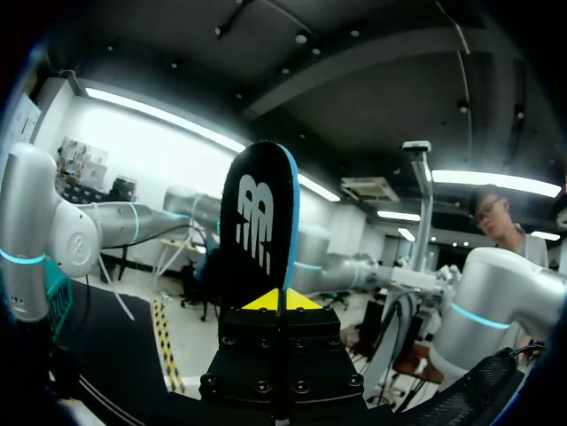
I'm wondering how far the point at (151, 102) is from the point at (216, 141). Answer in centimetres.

About 134 cm, straight-line.

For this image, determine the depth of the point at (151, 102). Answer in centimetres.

Roughly 186 cm.

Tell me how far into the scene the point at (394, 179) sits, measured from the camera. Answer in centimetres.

It's 354 cm away.

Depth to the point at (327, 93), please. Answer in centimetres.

220 cm or so.

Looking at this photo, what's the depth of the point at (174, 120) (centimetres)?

220 cm or so.

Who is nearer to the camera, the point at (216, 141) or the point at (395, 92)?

The point at (395, 92) is closer to the camera.

